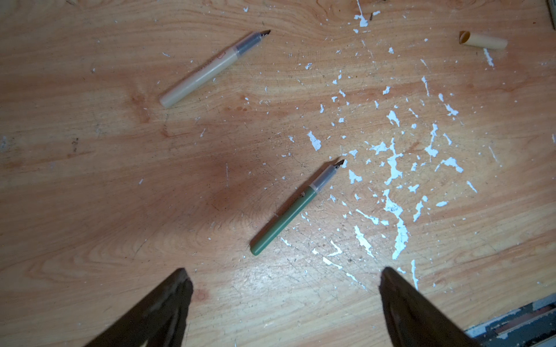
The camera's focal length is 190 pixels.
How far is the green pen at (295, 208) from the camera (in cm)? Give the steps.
True size: about 12.2 cm
Opposite edges: (252, 253), (342, 160)
Apparent size = sqrt((342 - 252)^2 + (253 - 160)^2) = 129 px
Distance from the camera = focal length * true size / apparent size = 190 * 12.2 / 129 = 18.0 cm
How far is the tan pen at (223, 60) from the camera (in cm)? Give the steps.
True size: about 11.8 cm
Opposite edges: (162, 105), (263, 31)
Apparent size = sqrt((263 - 162)^2 + (105 - 31)^2) = 125 px
Distance from the camera = focal length * true size / apparent size = 190 * 11.8 / 125 = 17.9 cm
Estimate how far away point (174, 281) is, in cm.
8.3
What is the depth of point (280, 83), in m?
0.198
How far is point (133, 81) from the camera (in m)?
0.174
